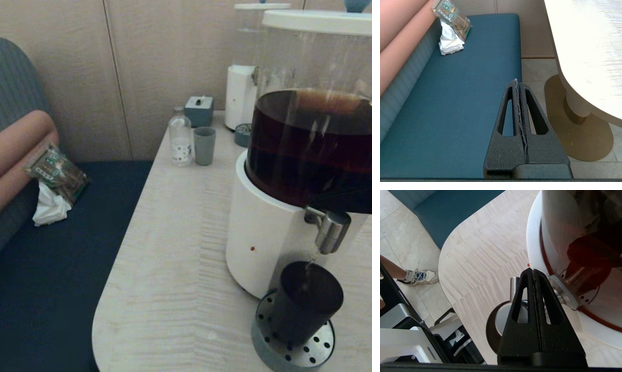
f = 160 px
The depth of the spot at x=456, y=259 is 0.44 m.
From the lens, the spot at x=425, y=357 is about 0.40 m away.
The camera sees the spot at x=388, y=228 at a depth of 1.59 m.
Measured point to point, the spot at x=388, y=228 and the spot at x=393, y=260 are 0.36 m apart.
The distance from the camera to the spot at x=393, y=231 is 1.56 m.
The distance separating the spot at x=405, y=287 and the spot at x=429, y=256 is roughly 0.31 m.
